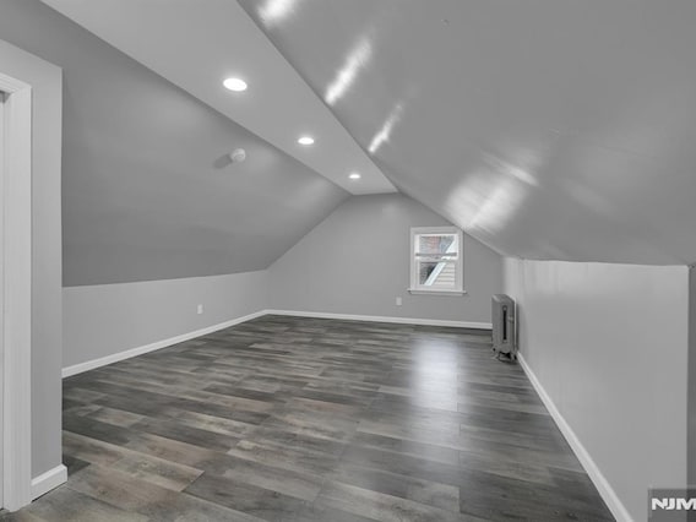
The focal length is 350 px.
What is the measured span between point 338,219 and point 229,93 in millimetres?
3998

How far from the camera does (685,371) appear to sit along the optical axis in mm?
1115

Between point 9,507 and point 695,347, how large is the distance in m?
2.76

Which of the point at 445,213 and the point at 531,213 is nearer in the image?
the point at 531,213

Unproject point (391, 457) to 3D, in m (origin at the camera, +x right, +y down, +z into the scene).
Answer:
(0.25, 1.14, 2.01)

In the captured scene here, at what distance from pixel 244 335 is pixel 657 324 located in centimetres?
454

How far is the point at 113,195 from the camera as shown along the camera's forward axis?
2.66 metres

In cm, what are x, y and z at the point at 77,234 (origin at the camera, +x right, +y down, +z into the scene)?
(-226, -22, 279)

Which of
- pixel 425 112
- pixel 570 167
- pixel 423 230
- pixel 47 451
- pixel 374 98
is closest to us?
pixel 570 167

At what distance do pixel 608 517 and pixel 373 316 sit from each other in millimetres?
4489

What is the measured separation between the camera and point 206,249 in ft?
14.5

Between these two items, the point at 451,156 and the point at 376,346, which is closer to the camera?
the point at 451,156

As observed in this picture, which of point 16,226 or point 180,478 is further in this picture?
point 180,478

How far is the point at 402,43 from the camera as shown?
2.49ft

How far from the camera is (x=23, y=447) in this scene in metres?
1.51

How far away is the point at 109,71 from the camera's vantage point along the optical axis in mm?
1852

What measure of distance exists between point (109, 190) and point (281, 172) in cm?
175

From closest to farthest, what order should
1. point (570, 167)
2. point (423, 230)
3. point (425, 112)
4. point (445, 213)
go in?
point (570, 167) → point (425, 112) → point (445, 213) → point (423, 230)

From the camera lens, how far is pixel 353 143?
324 cm

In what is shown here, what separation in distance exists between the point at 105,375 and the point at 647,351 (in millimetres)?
3934

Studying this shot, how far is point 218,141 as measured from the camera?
286cm

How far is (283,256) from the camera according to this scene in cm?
651

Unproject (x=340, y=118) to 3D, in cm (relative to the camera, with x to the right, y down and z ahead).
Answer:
(-6, -101, 245)
